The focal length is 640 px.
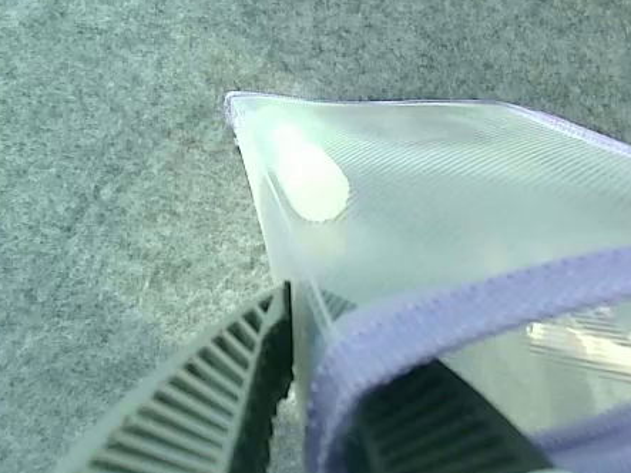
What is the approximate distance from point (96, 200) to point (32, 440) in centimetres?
9.5

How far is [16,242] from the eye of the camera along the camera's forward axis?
0.26 metres

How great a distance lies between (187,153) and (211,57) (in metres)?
0.04

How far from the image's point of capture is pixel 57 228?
0.26 meters

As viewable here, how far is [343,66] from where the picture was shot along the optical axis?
0.30 m

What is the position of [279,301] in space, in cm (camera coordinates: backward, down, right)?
(-13.7, 1.4, -0.7)

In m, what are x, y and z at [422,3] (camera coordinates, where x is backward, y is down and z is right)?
(-0.310, -0.115, 0.053)

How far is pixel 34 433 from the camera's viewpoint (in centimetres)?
25.7

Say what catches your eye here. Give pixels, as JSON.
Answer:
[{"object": "pouch", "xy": [504, 200]}]

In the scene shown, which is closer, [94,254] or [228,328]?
[228,328]

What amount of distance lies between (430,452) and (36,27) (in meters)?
0.25

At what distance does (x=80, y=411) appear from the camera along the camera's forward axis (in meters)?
0.26

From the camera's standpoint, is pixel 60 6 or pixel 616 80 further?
pixel 616 80

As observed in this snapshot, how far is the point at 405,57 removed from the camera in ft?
1.00

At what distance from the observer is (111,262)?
10.53 inches

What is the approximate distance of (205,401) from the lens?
10.2 centimetres

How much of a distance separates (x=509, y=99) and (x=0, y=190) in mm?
235

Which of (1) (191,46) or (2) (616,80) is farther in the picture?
(2) (616,80)
